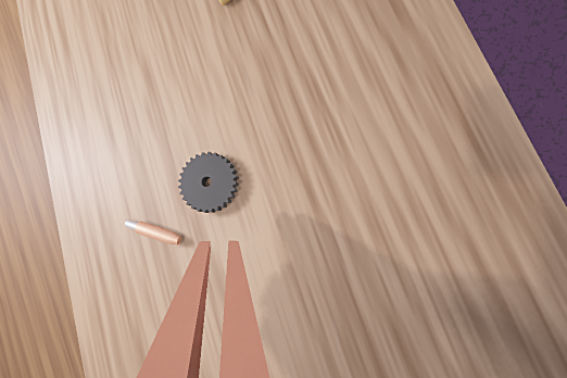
Q1. How distant is the spot at (91,198) from the gripper fingertips in inches? No need to be exact.
A1. 6 in

Q2. Compared with the jaws, is the plug at (154,231) on the left or the right?
A2. left

Q3. Is the spot at (176,38) located at the right of the gripper, in this picture?
A3. no

Q4. Check whether the gear at (217,187) sits less than 1.2 in away from the jaw tips.
A4. no

Q5. The spot at (176,38): how far above or below the gripper axis, as the wrist camera sees it in inches? No need to be exact.
A5. up: 3 in

